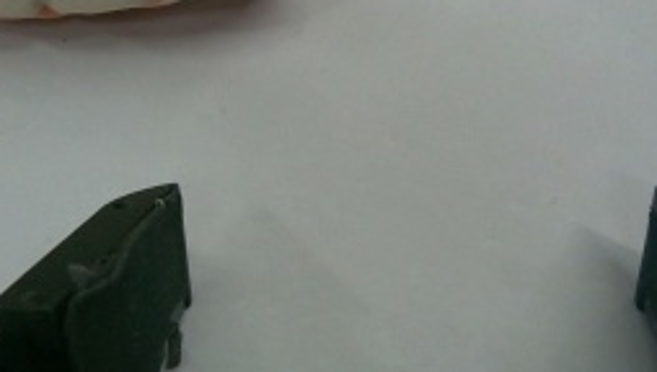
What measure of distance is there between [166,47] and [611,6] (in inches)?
4.20

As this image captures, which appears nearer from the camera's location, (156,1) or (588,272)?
(588,272)

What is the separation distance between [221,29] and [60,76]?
0.037m

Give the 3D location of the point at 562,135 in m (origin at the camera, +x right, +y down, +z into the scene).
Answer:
(0.050, -0.011, 0.116)

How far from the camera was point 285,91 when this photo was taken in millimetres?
125

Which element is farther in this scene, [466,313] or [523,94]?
[523,94]

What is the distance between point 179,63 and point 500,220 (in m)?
0.079

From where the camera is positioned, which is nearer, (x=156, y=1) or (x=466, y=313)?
(x=466, y=313)

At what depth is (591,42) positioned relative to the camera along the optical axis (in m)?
0.127

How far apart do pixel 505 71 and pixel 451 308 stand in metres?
0.056

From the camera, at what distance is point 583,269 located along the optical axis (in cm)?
10.4

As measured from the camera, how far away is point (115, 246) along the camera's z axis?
2.81 inches

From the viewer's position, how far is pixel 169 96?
12.6 centimetres

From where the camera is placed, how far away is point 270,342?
0.333ft

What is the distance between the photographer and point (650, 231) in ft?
0.271

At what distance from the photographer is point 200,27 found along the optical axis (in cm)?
13.5

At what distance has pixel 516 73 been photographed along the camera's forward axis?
12.4 cm

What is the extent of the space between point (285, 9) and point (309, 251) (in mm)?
62

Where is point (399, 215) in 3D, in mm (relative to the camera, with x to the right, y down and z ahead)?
(14, 6, 111)

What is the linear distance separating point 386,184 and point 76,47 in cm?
8.0

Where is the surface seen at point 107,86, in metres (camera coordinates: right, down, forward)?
(-0.049, -0.022, 0.129)
